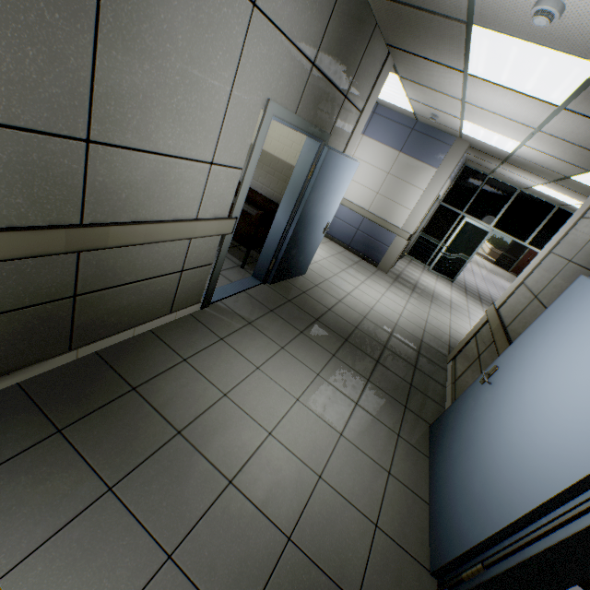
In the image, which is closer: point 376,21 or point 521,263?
point 376,21

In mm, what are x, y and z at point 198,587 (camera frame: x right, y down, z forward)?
(-494, 1502, 1514)

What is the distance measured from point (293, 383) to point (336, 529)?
4.11ft

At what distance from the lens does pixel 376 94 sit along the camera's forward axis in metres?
3.99

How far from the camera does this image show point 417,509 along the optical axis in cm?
239

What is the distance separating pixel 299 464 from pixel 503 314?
3394mm

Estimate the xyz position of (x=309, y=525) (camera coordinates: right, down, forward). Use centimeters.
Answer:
(10, 154, 196)

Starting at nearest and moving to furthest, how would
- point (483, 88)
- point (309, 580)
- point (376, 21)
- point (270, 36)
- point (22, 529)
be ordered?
point (22, 529) < point (309, 580) < point (270, 36) < point (376, 21) < point (483, 88)

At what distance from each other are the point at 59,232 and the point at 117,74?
0.87m

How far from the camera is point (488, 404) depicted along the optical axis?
97.5 inches

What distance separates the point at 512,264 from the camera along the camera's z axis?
791 inches

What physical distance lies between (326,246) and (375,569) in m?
6.35

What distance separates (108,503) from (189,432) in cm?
60

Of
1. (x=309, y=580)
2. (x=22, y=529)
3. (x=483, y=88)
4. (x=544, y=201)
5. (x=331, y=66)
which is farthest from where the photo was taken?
(x=544, y=201)

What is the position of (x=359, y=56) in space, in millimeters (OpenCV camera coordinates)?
(690, -2565, 3176)

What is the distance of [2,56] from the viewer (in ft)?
3.72

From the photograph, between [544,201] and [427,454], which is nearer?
[427,454]

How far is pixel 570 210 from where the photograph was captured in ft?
27.0

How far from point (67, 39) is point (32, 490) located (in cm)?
219

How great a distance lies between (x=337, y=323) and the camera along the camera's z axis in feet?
14.5

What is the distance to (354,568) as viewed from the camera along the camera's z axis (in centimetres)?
187

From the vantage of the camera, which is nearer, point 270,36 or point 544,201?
point 270,36

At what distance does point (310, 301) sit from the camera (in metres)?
4.62
